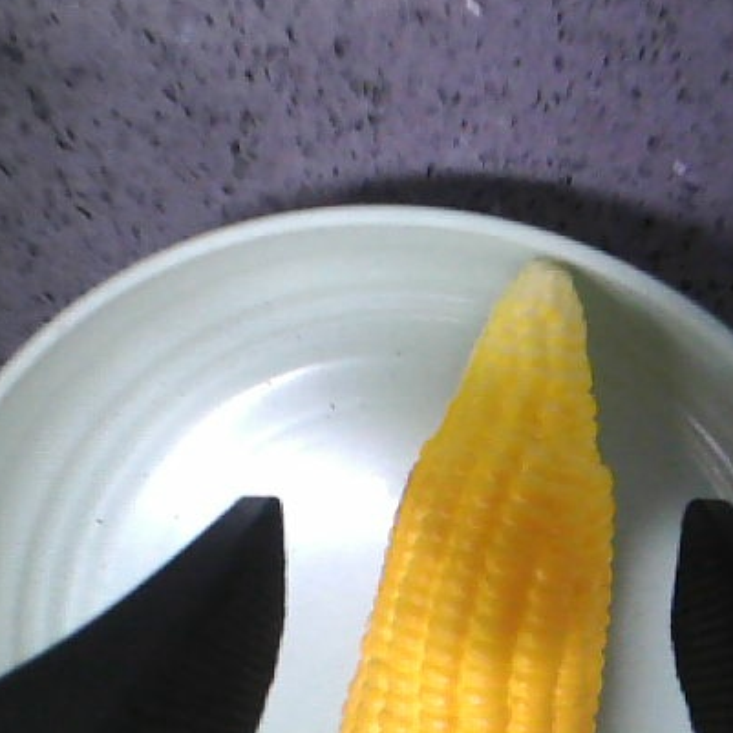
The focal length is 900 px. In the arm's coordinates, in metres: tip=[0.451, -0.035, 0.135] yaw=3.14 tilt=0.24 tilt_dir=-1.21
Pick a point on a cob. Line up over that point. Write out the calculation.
Cob: at (478, 679)
Going straight down, the gripper lands at: (496, 503)
Offset right in the picture ≈ -0.002 m
Offset up in the picture ≈ -0.025 m
Picture right, in the arm's axes = (cos(yaw), sin(yaw)) = (cos(3.14), sin(3.14)) = (-1.000, 0.002)
Picture up, in the arm's axes = (-sin(yaw), cos(yaw)) = (-0.002, -1.000)
Move = offset right × picture right + offset up × picture up = -0.002 × (-1.000, 0.002) + (-0.025) × (-0.002, -1.000) = (0.002, 0.025) m
Target = tip + move = (0.451, -0.035) + (0.002, 0.025) = (0.453, -0.010) m
Distance to move = √(0.002² + 0.025²) = 0.025 m
Lined up before moving (within 0.02 m)? 0.025 ≥ 0.02, so no
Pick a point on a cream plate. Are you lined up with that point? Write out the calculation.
Cream plate: at (278, 357)
Going straight down, the gripper lands at: (496, 503)
Offset right in the picture ≈ -0.046 m
Offset up in the picture ≈ 0.017 m
Picture right, in the arm's axes = (cos(yaw), sin(yaw)) = (cos(3.14), sin(3.14)) = (-1.000, 0.002)
Picture up, in the arm's axes = (-sin(yaw), cos(yaw)) = (-0.002, -1.000)
Move = offset right × picture right + offset up × picture up = -0.046 × (-1.000, 0.002) + 0.017 × (-0.002, -1.000) = (0.046, -0.017) m
Target = tip + move = (0.451, -0.035) + (0.046, -0.017) = (0.497, -0.052) m
Distance to move = √(0.046² + (-0.017)²) = 0.049 m
Lined up (within 0.02 m)? 0.049 ≥ 0.02, so no
